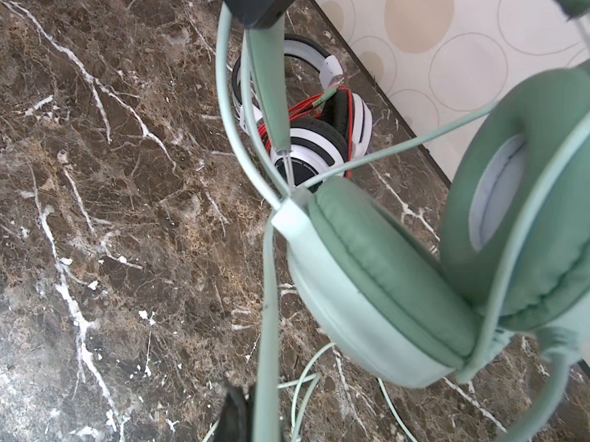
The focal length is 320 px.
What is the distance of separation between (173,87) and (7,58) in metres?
0.20

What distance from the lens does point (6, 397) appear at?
27.6 centimetres

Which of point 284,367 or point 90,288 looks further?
point 284,367

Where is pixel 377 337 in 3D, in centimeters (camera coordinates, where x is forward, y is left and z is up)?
(15.5, -3.6, -5.0)

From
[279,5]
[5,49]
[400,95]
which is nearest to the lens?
[279,5]

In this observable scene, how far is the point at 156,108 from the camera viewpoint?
411 millimetres

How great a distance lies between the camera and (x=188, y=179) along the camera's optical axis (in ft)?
1.32

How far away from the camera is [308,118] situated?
1.276 ft

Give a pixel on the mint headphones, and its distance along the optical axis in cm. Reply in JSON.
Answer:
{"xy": [410, 282], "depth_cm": 15.1}

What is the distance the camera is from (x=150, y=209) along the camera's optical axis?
1.227 feet

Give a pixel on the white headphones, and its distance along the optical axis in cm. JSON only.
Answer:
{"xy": [316, 143], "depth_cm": 37.4}

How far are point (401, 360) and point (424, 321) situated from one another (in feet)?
0.07

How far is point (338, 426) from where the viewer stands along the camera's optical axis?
1.305 feet

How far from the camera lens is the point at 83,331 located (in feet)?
1.03

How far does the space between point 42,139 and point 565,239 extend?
1.512ft

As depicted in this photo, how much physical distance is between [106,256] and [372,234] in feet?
1.03

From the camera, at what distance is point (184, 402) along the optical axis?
0.34 meters

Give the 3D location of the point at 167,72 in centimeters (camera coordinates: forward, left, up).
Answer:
(42.9, 18.1, 19.6)

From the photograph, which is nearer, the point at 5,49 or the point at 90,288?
the point at 90,288

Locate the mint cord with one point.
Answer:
(265, 332)

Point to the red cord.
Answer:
(307, 108)

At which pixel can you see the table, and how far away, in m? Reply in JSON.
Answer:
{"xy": [14, 184], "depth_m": 0.322}
